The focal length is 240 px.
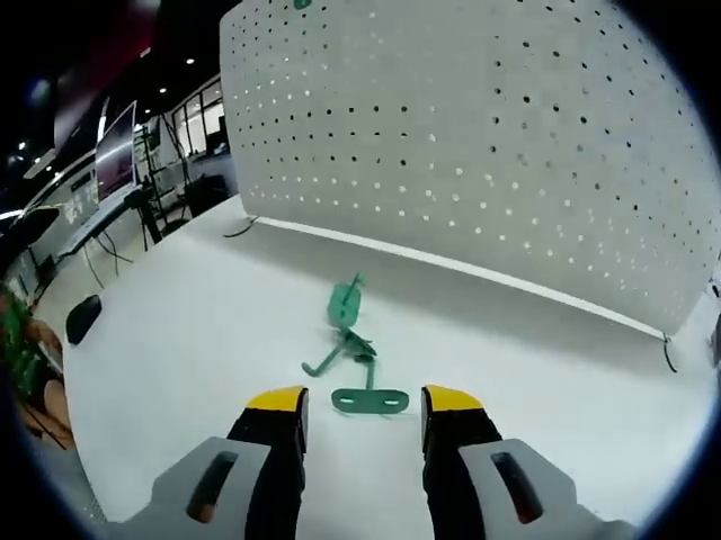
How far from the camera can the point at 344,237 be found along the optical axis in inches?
11.41

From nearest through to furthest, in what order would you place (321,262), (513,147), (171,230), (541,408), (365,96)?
(541,408)
(513,147)
(365,96)
(321,262)
(171,230)

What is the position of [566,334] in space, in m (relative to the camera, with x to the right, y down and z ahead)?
(0.185, 0.052, 0.156)

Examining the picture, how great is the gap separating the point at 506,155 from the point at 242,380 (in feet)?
0.875

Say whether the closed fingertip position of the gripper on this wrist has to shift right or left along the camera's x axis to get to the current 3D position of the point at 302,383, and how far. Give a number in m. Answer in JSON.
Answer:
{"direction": "left", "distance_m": 0.053}

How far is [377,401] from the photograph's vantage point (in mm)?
123

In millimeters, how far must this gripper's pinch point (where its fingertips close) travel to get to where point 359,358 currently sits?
36

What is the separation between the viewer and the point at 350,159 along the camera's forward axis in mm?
217

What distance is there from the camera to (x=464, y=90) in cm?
13.1

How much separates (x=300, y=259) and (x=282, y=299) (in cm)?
6.5

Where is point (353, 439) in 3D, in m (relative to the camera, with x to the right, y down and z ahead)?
(-0.007, 0.094, 0.116)

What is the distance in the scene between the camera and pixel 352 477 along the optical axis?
0.097m

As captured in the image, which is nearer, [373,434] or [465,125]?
[373,434]

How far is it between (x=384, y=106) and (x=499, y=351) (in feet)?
0.740

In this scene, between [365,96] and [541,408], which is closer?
[541,408]

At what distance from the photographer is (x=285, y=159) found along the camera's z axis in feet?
0.825

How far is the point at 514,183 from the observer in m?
0.159

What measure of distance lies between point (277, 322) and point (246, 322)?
0.031 m

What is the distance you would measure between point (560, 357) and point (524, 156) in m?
0.167

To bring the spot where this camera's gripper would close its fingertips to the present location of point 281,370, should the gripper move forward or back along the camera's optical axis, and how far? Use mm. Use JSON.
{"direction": "forward", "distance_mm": 26}

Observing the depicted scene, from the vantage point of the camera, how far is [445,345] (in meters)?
0.166

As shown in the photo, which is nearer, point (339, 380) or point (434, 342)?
point (339, 380)

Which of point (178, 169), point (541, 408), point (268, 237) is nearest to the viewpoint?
point (541, 408)

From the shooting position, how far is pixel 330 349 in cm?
16.8

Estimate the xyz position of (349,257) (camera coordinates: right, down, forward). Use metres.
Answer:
(-0.016, -0.023, 0.259)

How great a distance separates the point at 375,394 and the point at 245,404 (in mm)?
90

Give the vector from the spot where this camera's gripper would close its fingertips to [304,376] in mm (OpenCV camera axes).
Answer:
(-52, 12, 23)
